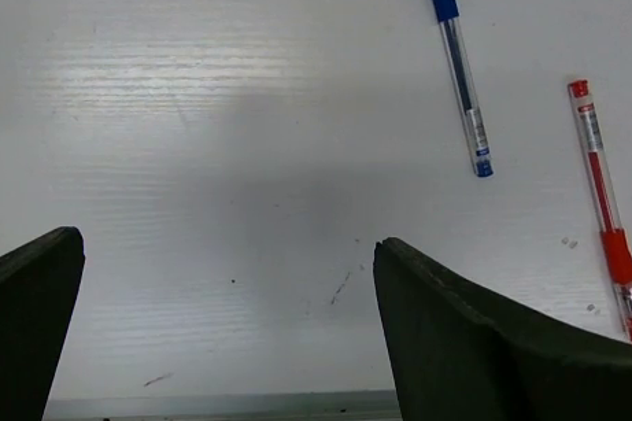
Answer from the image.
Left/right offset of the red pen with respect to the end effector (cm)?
21.1 cm to the right or so.
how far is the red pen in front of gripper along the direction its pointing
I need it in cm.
6.9 cm.
